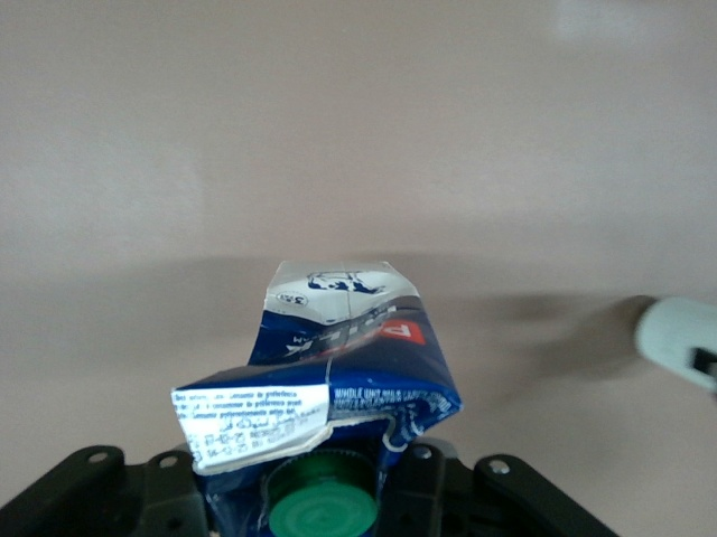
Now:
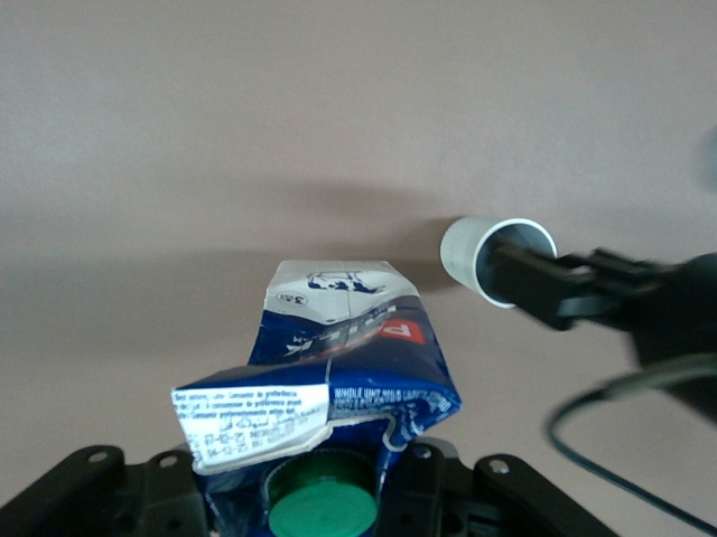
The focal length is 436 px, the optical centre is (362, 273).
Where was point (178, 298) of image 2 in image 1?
hidden
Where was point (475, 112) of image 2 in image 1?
[640, 208]
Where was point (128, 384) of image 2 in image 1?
hidden
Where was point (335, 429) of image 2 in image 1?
moved
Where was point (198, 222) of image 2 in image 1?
hidden
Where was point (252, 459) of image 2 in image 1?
on the gripper
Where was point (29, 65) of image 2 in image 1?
[257, 214]
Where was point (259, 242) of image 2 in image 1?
[453, 346]
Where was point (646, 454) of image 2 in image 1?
out of view
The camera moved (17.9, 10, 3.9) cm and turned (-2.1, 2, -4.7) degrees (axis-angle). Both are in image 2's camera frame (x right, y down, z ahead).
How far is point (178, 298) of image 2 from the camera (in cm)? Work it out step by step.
Match in image 1: hidden, so can't triangulate
Depth by eye ≈ 43.5 cm
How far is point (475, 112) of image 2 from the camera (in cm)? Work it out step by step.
Match in image 1: (640, 208)
Lens distortion: small
With the camera's turn undone = (640, 208) rotated by (2.1, -2, 4.7) degrees = (625, 215)
Disparity in x = 625 - 475 = 150 px
Pixels from centre = 625 - 362 = 263 px
Depth = (focal length * move right - pixels from centre * move ahead) / disparity = (436 * 17.9 - 263 * 3.9) / 150 = (7804.4 - 1025.7) / 150 = 6778.7 / 150 = 45.2 cm
